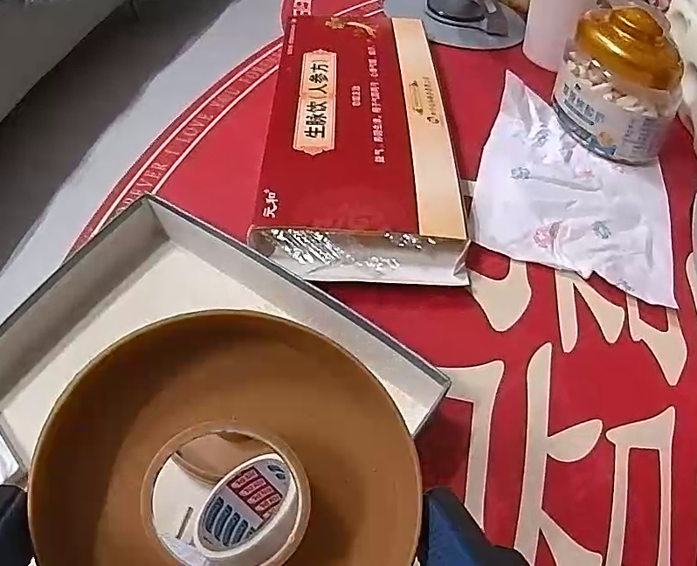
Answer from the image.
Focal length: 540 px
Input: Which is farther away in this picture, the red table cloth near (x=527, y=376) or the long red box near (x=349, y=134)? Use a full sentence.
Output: Comparing the long red box near (x=349, y=134) and the red table cloth near (x=527, y=376), the more distant object is the long red box.
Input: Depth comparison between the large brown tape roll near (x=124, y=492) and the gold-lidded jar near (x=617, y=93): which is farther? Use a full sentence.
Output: Checking the large brown tape roll near (x=124, y=492) against the gold-lidded jar near (x=617, y=93), the farther from the camera turns out to be the gold-lidded jar.
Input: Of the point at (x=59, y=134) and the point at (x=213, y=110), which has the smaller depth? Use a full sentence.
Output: The point at (x=59, y=134) and the point at (x=213, y=110) differ in depth, and the closer of them is the point at (x=213, y=110).
